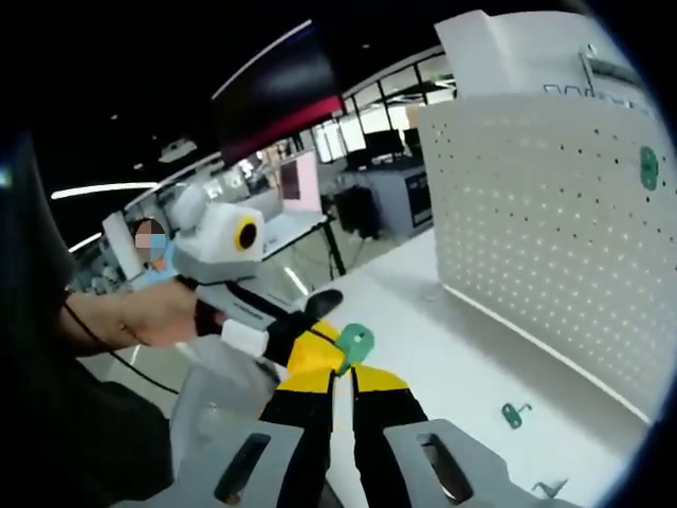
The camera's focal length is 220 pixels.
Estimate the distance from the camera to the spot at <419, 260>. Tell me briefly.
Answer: About 58.8 centimeters.
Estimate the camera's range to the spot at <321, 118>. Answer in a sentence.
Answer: I'd say 52.7 centimeters.
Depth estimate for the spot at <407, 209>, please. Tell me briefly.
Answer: 233.4 centimeters, roughly.
